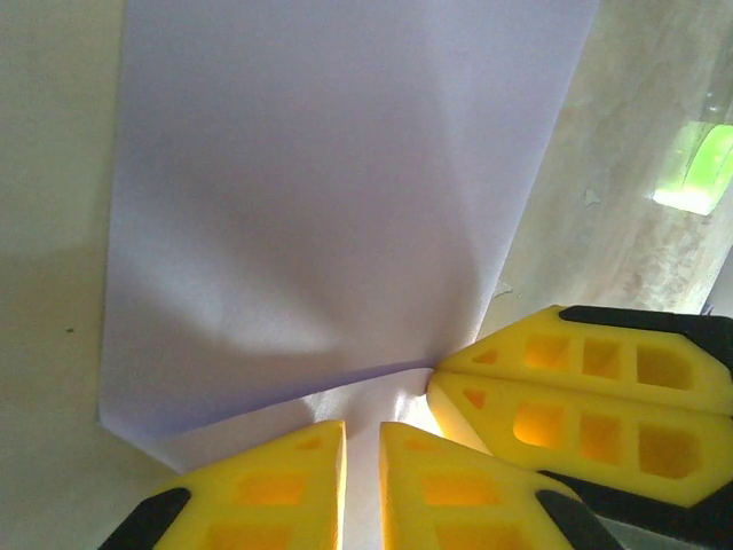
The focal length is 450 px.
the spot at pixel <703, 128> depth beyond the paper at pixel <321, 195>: 14.5 centimeters
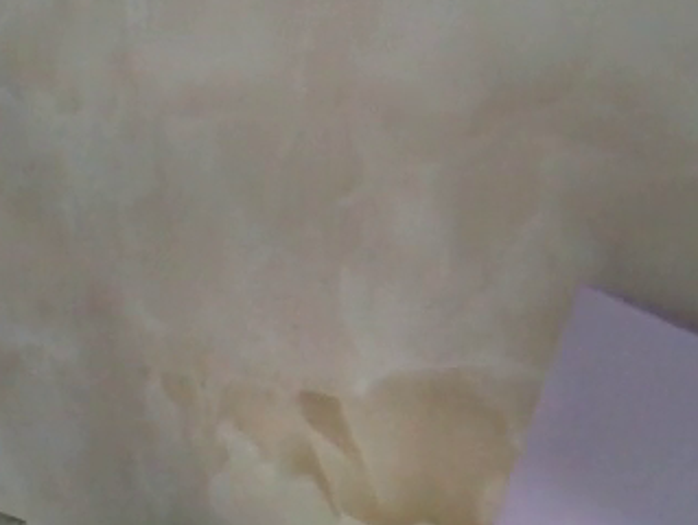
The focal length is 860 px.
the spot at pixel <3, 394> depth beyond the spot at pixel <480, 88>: 9.7 centimeters
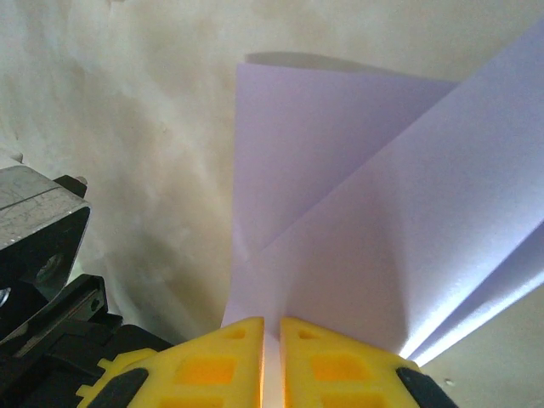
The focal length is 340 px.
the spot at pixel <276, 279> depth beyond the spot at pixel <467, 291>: 2.9 centimeters
